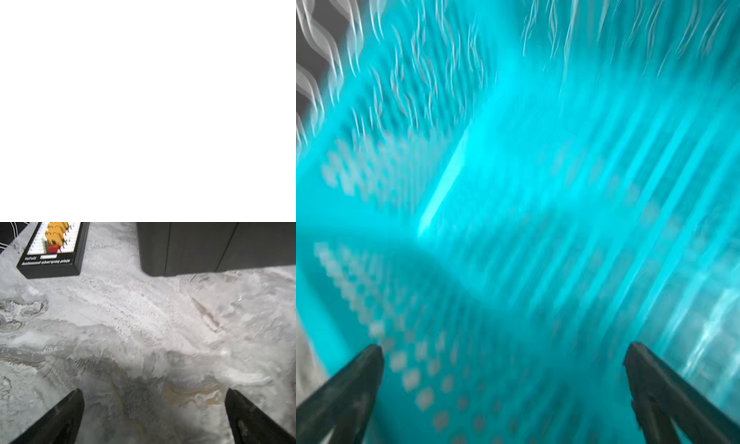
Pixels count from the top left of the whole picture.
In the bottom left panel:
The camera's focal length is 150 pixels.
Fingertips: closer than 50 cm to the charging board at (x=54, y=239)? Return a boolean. true
